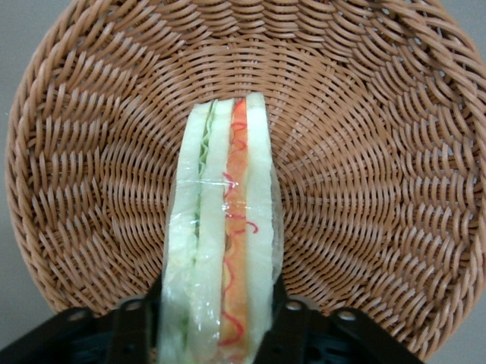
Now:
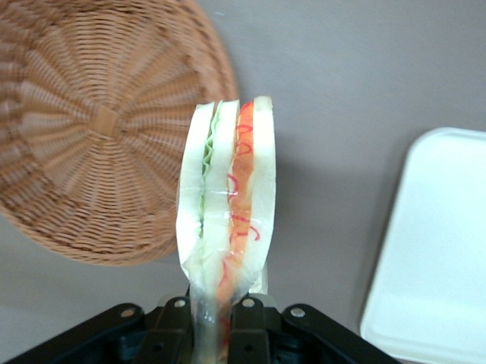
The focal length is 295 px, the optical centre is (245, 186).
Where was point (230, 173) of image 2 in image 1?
moved
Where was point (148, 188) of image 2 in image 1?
hidden
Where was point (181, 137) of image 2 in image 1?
[342, 251]
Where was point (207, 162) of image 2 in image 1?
moved
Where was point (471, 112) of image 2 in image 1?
out of view
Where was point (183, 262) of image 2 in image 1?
moved
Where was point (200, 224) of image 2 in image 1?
moved
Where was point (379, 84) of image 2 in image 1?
out of view
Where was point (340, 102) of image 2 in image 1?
out of view
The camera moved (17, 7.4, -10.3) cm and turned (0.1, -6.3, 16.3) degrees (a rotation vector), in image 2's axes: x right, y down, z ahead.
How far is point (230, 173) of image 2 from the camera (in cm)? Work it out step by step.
In image 1: it moved, so can't triangulate
Depth by eye ≈ 13.5 cm
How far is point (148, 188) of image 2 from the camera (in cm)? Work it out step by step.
In image 1: hidden, so can't triangulate
Depth by eye ≈ 32.6 cm
